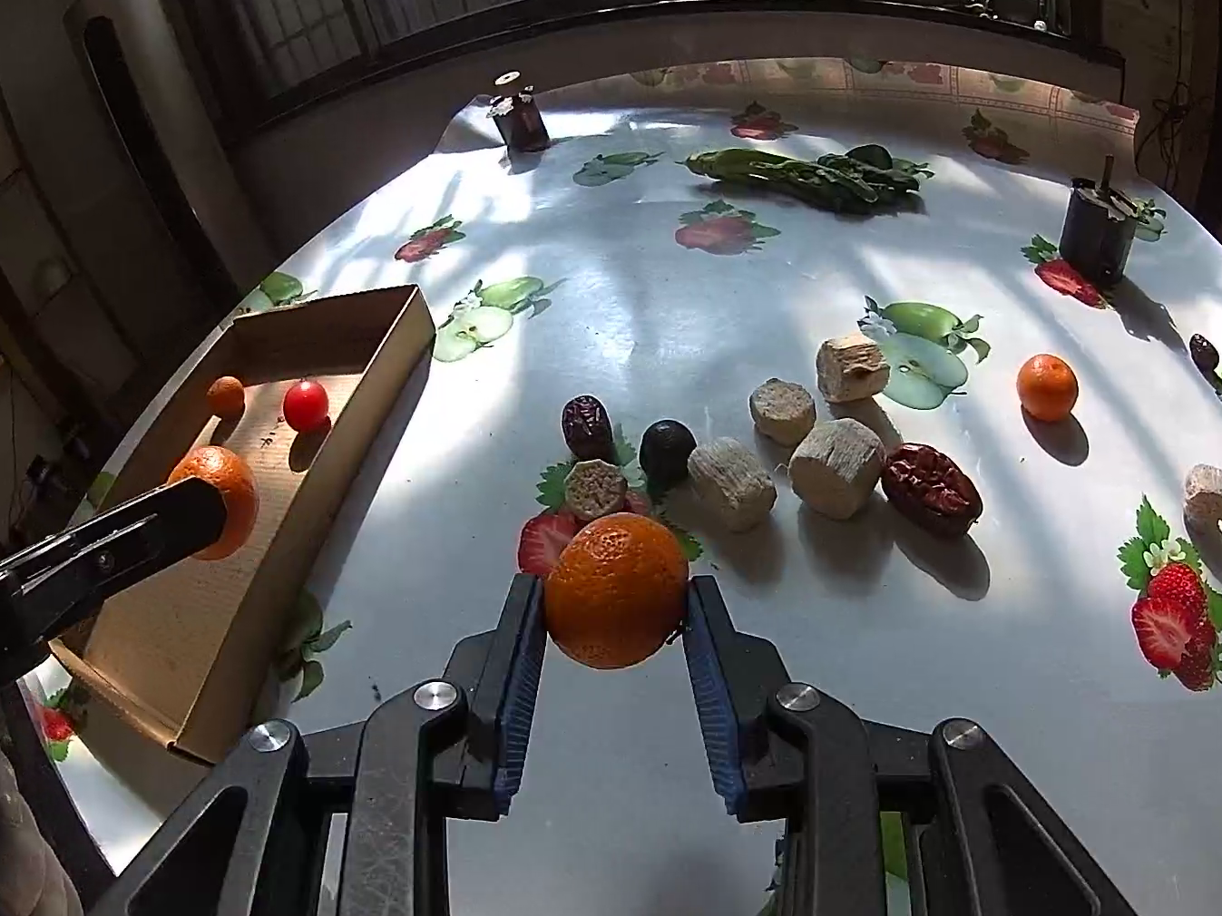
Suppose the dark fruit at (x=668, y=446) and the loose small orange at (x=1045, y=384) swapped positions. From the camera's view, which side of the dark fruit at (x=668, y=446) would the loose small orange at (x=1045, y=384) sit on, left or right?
Left
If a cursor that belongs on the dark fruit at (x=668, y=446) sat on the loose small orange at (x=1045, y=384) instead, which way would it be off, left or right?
Right
